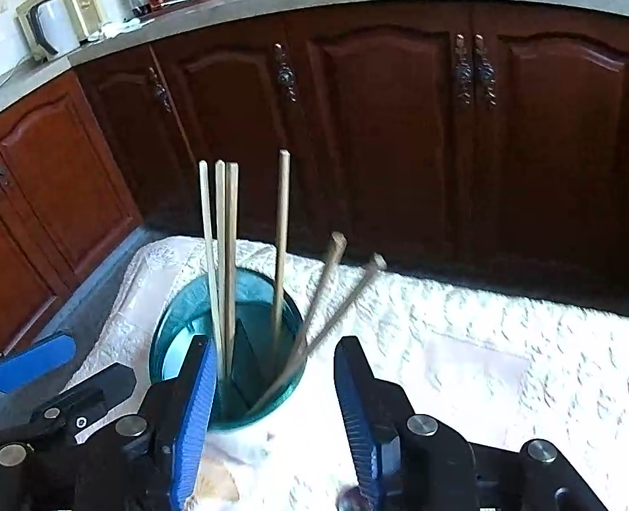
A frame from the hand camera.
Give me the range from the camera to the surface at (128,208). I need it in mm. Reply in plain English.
The surface at (128,208) is at a depth of 1412 millimeters.
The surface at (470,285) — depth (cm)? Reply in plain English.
In camera coordinates, the surface at (470,285) has a depth of 107.8 centimeters.
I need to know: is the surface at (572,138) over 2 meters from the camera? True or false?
false
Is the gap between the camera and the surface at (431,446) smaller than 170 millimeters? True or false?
true
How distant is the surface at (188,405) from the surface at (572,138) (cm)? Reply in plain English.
From the surface at (572,138) to the surface at (188,405) it is 86.7 centimeters.
